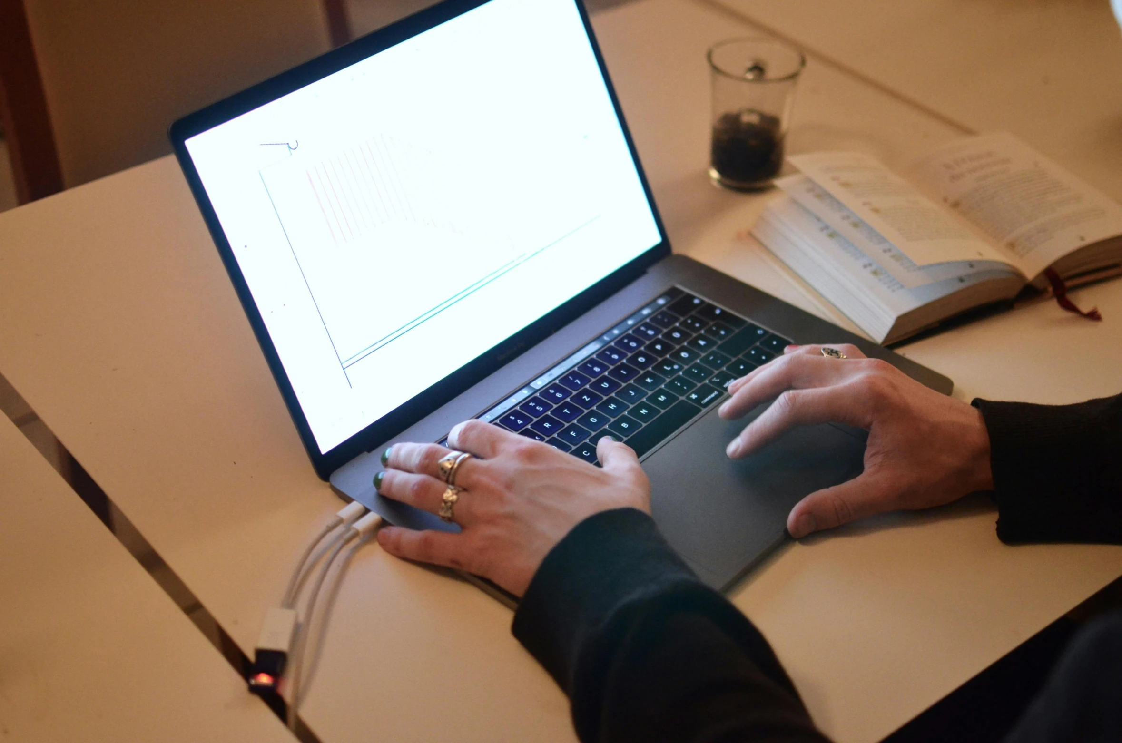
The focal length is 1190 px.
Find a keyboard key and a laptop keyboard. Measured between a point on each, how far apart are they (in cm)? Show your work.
Keyboard key: at (662, 426), depth ≈ 71.1 cm
Laptop keyboard: at (640, 378), depth ≈ 74.1 cm
Difference in the image plane ≈ 3.1 cm
Depth difference = 74.1 − 71.1 = 3.0 cm
Total distance = √(difference in the image plane² + depth difference²) = √(3.1² + 3.0²) = 4.3 cm
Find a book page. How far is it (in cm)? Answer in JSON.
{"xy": [874, 238], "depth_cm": 82.5}
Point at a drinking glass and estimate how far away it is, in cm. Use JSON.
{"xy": [751, 109], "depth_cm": 94.3}
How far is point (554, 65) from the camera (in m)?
0.78
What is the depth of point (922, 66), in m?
1.09
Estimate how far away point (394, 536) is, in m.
0.65
